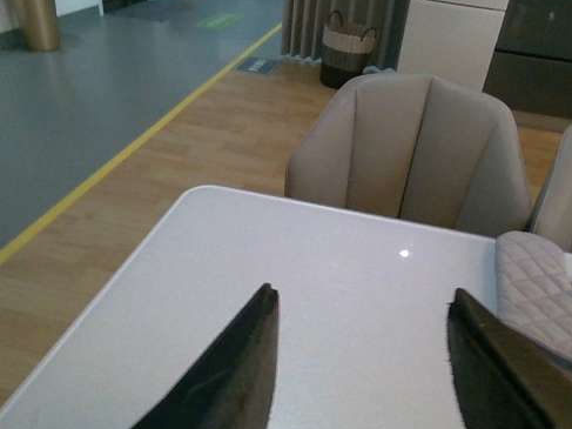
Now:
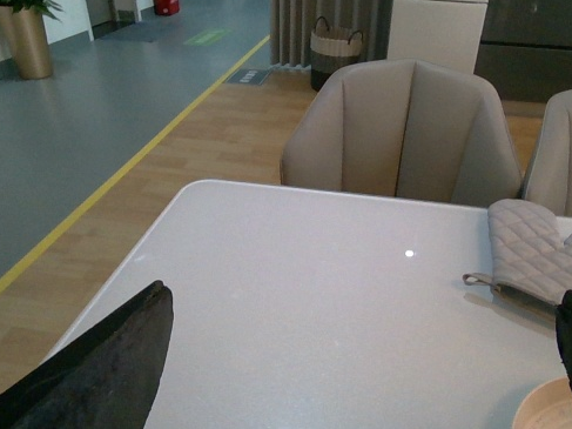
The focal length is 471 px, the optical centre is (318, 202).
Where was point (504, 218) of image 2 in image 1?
[512, 252]
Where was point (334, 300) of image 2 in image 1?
[332, 330]
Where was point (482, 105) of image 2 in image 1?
[497, 129]
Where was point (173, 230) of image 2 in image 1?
[171, 240]
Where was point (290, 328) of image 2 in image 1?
[286, 359]
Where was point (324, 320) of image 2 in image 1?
[321, 352]
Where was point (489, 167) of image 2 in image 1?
[499, 193]
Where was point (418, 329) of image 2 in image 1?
[417, 369]
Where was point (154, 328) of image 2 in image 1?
on the gripper
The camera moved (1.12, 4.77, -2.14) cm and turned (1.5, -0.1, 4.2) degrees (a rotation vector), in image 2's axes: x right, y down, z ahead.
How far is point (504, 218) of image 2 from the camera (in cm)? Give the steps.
Match in image 1: (512, 252)
Lens distortion: small
Corrected for the turn = (512, 252) rotated by (-1.5, 0.1, -4.2) degrees = (517, 250)
Disparity in y = 250 − 218 = 32 px
Pixels from centre = 250 − 202 = 48 px
Depth = (focal length × move down − pixels from centre × move ahead) / disparity = (471 × 4.77 − 48 × (-2.14)) / 32 = (2246.67 − (-102.72)) / 32 = 2349.39 / 32 = 73.4 cm
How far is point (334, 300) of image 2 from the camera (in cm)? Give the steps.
Match in image 1: (332, 330)
Lens distortion: small
Corrected for the turn = (332, 330) rotated by (-1.5, 0.1, -4.2) degrees = (343, 342)
Disparity in y = 342 − 300 = 42 px
Pixels from centre = 342 − 202 = 140 px
Depth = (focal length × move down − pixels from centre × move ahead) / disparity = (471 × 4.77 − 140 × (-2.14)) / 42 = (2246.67 − (-299.6)) / 42 = 2546.27 / 42 = 60.6 cm
